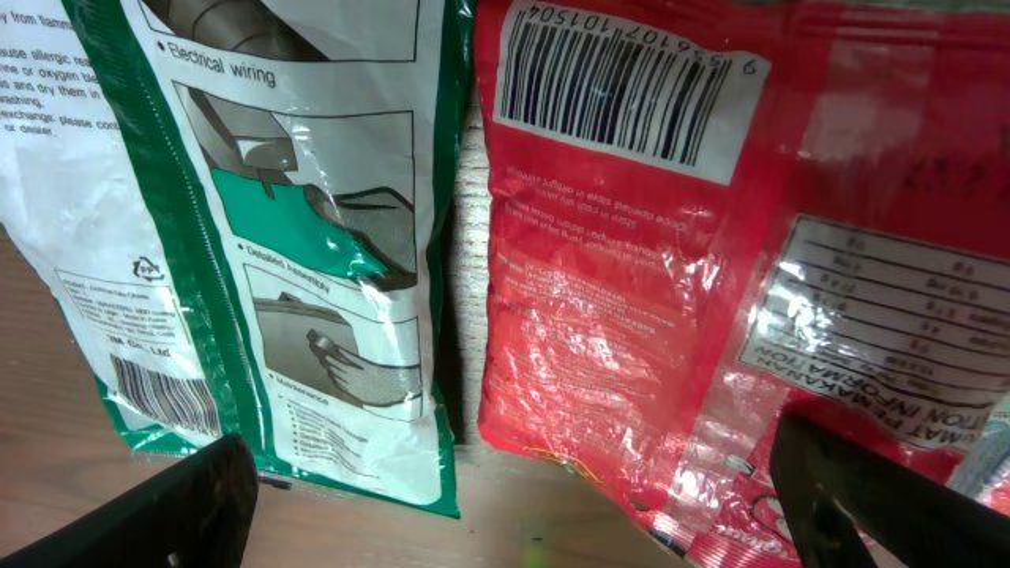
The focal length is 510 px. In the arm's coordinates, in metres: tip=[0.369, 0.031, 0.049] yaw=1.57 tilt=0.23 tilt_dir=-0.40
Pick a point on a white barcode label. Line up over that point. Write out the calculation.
White barcode label: at (611, 85)
Going straight down, the gripper lands at: (513, 346)
Error right in the picture: about 0.015 m
Error up in the picture: about 0.061 m
Picture right, in the arm's axes = (cos(yaw), sin(yaw)) = (cos(1.57), sin(1.57)) = (0.001, 1.000)
Picture up, in the arm's axes = (-sin(yaw), cos(yaw)) = (-1.000, 0.001)
Move = error right * picture right + error up * picture up = 0.015 * (0.001, 1.000) + 0.061 * (-1.000, 0.001) = (-0.061, 0.015) m
New position = tip + move = (0.369, 0.031) + (-0.061, 0.015) = (0.308, 0.046) m
Distance to move = sqrt((-0.061)^2 + 0.015^2) = 0.063 m
Lined up before the move (within 0.02 m)? 0.063 >= 0.02, so no
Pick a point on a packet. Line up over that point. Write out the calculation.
Packet: at (223, 207)
Going straight down, the gripper lands at: (513, 346)
Error right in the picture: about -0.065 m
Error up in the picture: about 0.030 m
Picture right, in the arm's axes = (cos(yaw), sin(yaw)) = (cos(1.57), sin(1.57)) = (0.001, 1.000)
Picture up, in the arm's axes = (-sin(yaw), cos(yaw)) = (-1.000, 0.001)
Move = error right * picture right + error up * picture up = -0.065 * (0.001, 1.000) + 0.030 * (-1.000, 0.001) = (-0.030, -0.065) m
New position = tip + move = (0.369, 0.031) + (-0.030, -0.065) = (0.339, -0.034) m
Distance to move = sqrt((-0.030)^2 + (-0.065)^2) = 0.072 m
Lined up before the move (within 0.02 m)? 0.072 >= 0.02, so no
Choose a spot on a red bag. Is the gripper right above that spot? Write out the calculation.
Red bag: at (748, 150)
Going straight down, the gripper lands at: (513, 346)
Error right in the picture: about 0.035 m
Error up in the picture: about 0.055 m
Picture right, in the arm's axes = (cos(yaw), sin(yaw)) = (cos(1.57), sin(1.57)) = (0.001, 1.000)
Picture up, in the arm's axes = (-sin(yaw), cos(yaw)) = (-1.000, 0.001)
Move = error right * picture right + error up * picture up = 0.035 * (0.001, 1.000) + 0.055 * (-1.000, 0.001) = (-0.055, 0.035) m
New position = tip + move = (0.369, 0.031) + (-0.055, 0.035) = (0.314, 0.066) m
Distance to move = sqrt((-0.055)^2 + 0.035^2) = 0.065 m
Lined up (within 0.02 m)? 0.065 >= 0.02, so no
